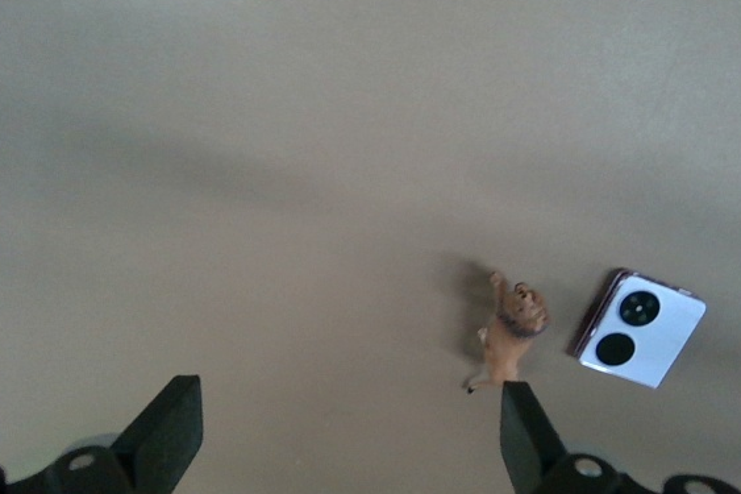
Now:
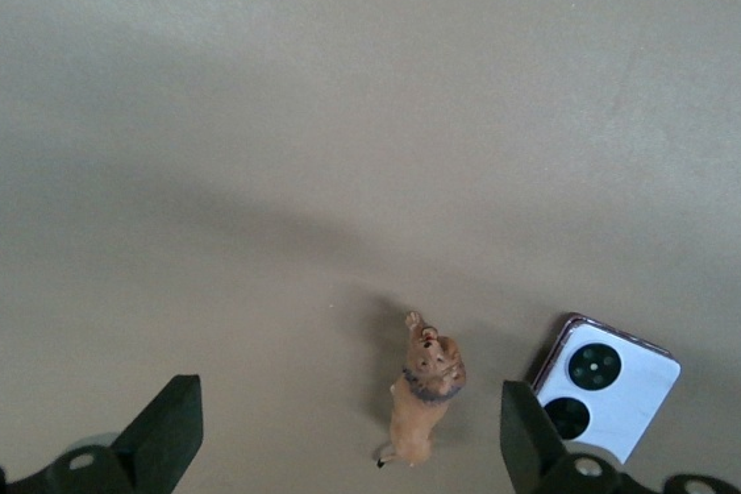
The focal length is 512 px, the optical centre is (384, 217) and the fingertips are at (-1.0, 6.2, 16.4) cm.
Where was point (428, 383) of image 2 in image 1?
[525, 324]
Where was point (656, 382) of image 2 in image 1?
[686, 318]
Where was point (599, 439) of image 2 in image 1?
[641, 364]
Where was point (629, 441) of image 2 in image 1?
[665, 364]
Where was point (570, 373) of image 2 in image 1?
[621, 314]
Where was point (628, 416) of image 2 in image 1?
[665, 345]
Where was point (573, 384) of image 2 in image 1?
[623, 322]
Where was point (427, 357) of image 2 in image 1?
[523, 305]
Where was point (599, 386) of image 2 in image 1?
[643, 323]
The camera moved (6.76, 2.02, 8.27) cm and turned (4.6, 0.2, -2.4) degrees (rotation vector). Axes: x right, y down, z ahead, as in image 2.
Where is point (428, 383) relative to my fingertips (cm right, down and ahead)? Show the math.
In image 1: (525, 324)
Lens distortion: small
With the camera's turn undone = (525, 324) rotated by (-4.6, -0.2, 2.4) degrees = (520, 374)
Shift in x = 520 - 428 = 92 px
Pixels from centre = 520 - 384 = 136 px
Depth = (focal length * move right - pixels from centre * move ahead) / shift = (512 * 6.76 - 136 * 8.27) / 92 = (3461.12 - 1124.72) / 92 = 2336.4 / 92 = 25.4 cm
Right of the camera = (x - centre x) * depth / focal length = (428 - 384) * 25.4 / 512 = 2.2 cm
Down from the camera = (y - centre y) * depth / focal length = (383 - 217) * 25.4 / 512 = 8.2 cm
Offset = (right, down, depth) - fingertips = (2.2, 8.2, 25.4) - (-1.0, 6.2, 16.4) = (3.2, 2.0, 9.0) cm
If I closed now, would that point be between the fingertips? no
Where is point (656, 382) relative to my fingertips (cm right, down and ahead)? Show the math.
In image 1: (686, 318)
Lens distortion: small, but the parallax is too slight for a reliable depth
Depth by eye: about 30.8 cm
Right of the camera: about 16.5 cm
Down from the camera: about 10.0 cm
Offset = (right, down, depth) - fingertips = (16.5, 10.0, 30.8) - (-1.0, 6.2, 16.4) = (17.5, 3.8, 14.4) cm
If I closed now, would that point be between the fingertips? no
